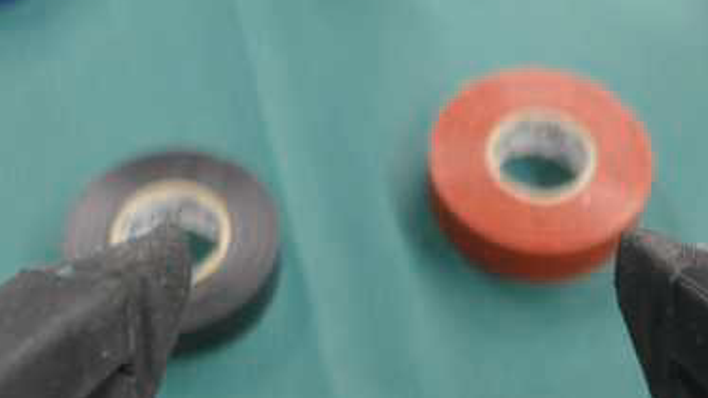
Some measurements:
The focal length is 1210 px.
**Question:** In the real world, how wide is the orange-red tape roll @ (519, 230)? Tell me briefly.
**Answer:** Roughly 2.9 inches.

